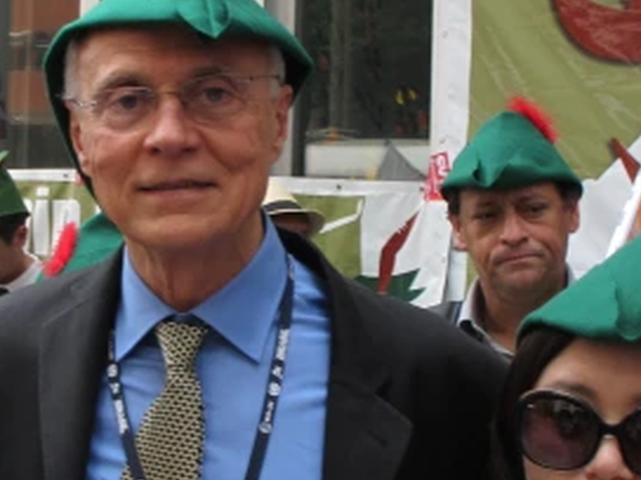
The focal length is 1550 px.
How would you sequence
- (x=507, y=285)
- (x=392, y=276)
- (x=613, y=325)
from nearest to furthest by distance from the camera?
(x=613, y=325) < (x=507, y=285) < (x=392, y=276)

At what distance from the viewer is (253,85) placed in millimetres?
2109

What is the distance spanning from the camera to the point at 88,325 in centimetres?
219

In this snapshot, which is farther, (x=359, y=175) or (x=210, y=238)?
(x=359, y=175)

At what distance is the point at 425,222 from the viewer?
639 cm

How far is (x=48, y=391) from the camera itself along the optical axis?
2159 millimetres

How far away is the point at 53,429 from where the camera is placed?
2.12 metres

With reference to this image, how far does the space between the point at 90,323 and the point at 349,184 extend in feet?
15.3

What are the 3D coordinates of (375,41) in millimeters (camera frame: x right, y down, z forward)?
(255, -923, 7202)

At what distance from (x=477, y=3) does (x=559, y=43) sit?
0.40 metres

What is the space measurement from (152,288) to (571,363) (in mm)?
597

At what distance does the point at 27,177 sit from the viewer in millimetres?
8074

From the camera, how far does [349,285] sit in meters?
2.27

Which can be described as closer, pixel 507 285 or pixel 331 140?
pixel 507 285

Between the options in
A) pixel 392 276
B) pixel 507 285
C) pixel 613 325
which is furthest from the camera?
pixel 392 276

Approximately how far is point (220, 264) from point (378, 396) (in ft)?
0.93

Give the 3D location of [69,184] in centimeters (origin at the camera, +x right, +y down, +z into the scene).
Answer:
(-129, -28, 792)

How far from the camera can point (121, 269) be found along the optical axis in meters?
2.28

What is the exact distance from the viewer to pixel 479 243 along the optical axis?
381 centimetres

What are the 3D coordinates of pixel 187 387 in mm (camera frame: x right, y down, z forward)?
(-182, 201, 2117)

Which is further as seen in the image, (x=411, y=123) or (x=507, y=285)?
(x=411, y=123)

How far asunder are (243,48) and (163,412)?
51 centimetres

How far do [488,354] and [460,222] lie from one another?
1596 millimetres
